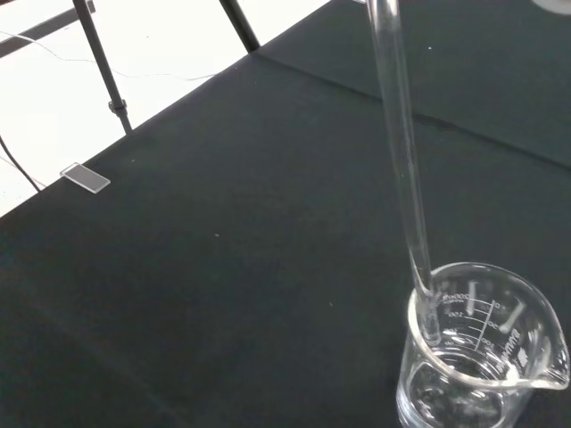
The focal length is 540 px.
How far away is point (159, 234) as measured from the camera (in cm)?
42.8

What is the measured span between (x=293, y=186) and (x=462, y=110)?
0.189 meters

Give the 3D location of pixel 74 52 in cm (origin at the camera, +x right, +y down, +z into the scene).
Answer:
(-81.2, -61.9, 209.2)

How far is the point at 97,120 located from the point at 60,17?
0.764 meters

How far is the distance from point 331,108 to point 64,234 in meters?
0.269

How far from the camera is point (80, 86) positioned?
1923 millimetres

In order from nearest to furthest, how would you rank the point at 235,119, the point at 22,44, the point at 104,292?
the point at 104,292 → the point at 235,119 → the point at 22,44

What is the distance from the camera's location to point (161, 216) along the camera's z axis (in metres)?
0.441

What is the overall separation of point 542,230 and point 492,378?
15.0 centimetres

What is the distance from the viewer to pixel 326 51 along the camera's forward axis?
0.608 m

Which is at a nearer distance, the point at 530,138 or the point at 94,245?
the point at 94,245

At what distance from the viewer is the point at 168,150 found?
50.0 cm

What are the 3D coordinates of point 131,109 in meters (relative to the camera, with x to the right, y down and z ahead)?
(-0.525, -0.355, 1.840)

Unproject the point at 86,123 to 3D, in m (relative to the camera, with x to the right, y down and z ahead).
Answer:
(-0.652, -0.296, 1.781)

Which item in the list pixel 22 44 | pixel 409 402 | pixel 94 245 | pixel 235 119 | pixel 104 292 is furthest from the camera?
pixel 22 44

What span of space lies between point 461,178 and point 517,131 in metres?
0.086

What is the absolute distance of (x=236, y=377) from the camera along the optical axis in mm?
339

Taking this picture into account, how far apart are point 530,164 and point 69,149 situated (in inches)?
59.89

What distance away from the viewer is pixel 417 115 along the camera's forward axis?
51.8 cm

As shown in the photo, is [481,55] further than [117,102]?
No

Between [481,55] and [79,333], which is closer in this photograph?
[79,333]

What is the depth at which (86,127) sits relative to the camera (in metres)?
1.763

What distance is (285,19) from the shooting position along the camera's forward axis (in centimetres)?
228.9
